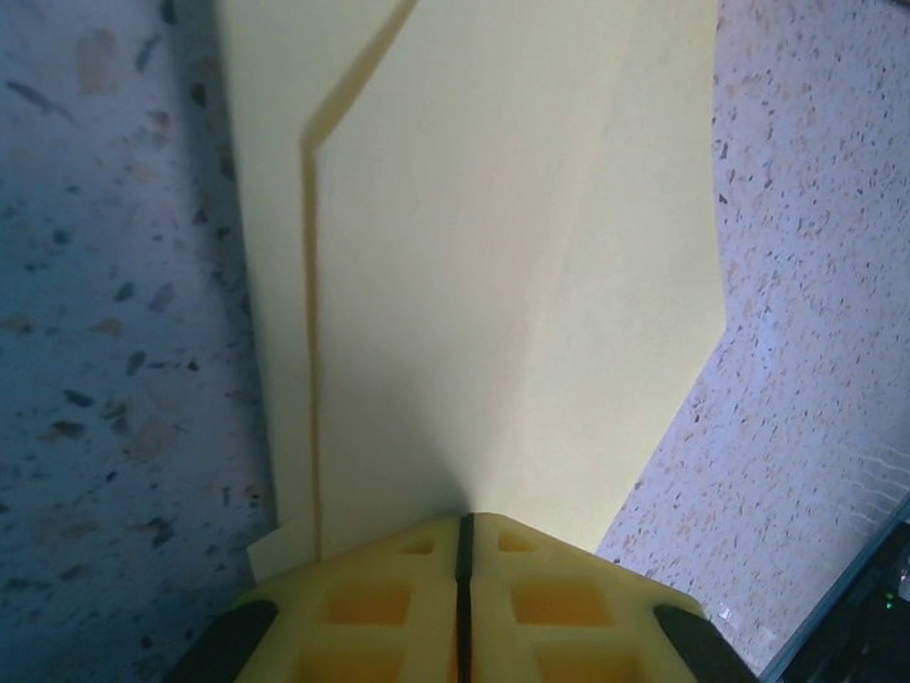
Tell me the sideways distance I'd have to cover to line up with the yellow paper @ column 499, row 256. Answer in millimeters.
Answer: Roughly 5 millimetres right for the yellow paper @ column 499, row 256.
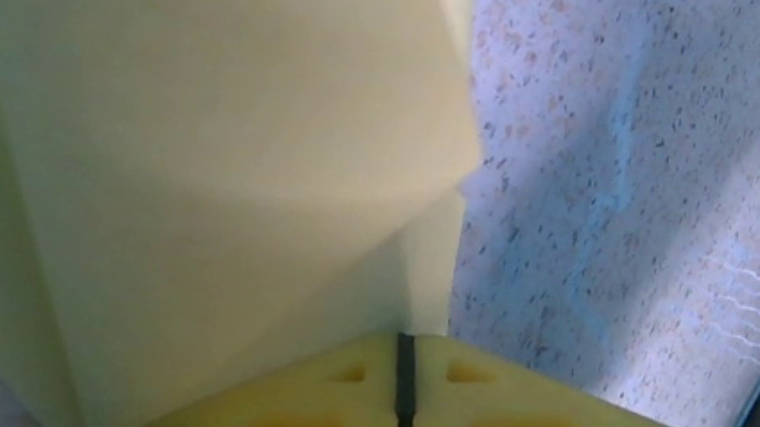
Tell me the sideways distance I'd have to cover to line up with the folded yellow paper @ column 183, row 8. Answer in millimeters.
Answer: Roughly 19 millimetres left for the folded yellow paper @ column 183, row 8.
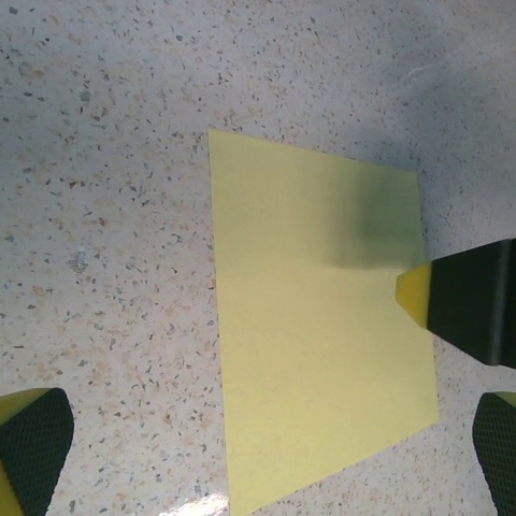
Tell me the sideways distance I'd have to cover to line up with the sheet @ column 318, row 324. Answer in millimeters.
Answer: Roughly 28 millimetres right for the sheet.
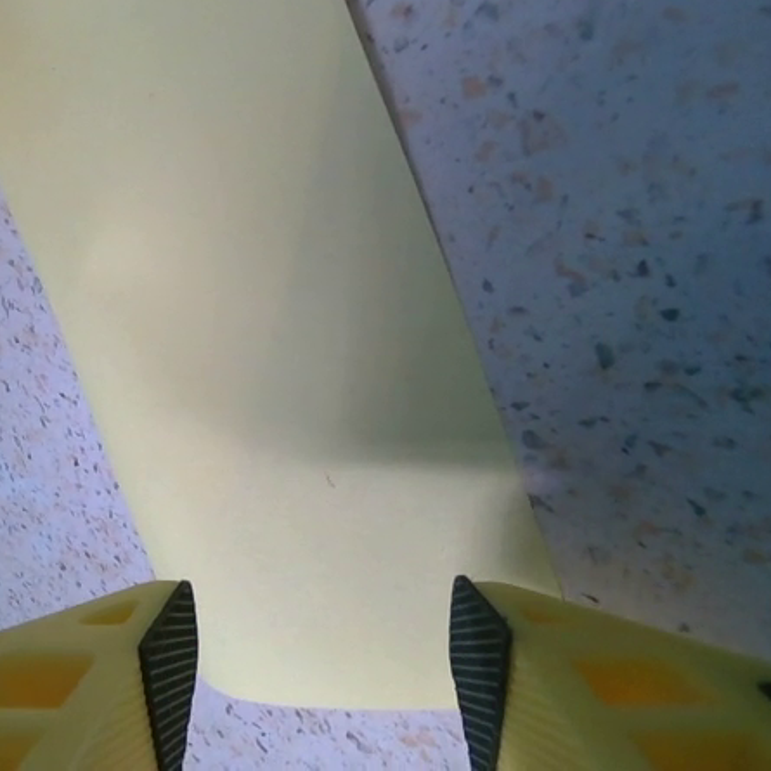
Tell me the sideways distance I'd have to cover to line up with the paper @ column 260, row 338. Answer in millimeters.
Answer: Roughly 11 millimetres left for the paper @ column 260, row 338.
